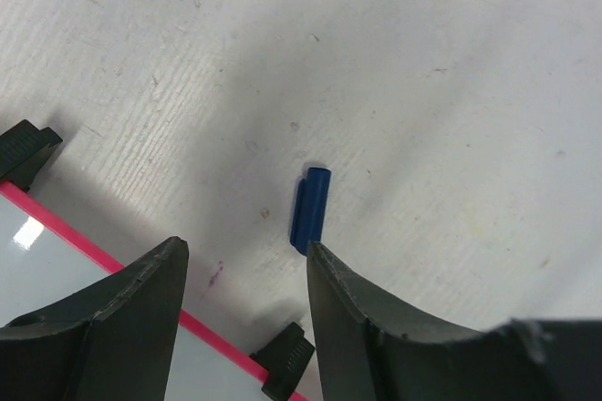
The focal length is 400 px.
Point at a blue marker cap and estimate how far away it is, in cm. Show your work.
Position in the image: (315, 185)
Edge pixels: (302, 253), (317, 168)
Size in the image = sqrt((317 - 302)**2 + (253 - 168)**2) = 86 px
Physical size ~ 4.1 cm
Distance = focal length * physical size / size in the image = 400 * 4.1 / 86 = 19.1 cm
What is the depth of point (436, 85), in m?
0.18
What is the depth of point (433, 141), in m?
0.18
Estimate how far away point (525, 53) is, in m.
0.17
